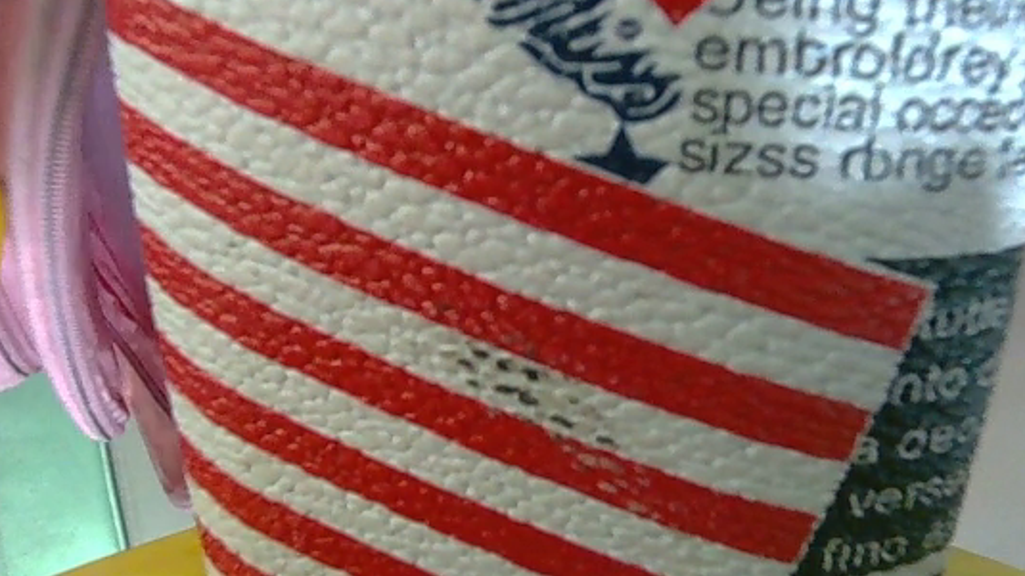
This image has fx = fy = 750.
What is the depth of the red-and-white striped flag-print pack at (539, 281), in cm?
5.6
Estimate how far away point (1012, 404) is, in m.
0.16
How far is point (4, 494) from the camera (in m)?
0.49
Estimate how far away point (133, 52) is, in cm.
5.2
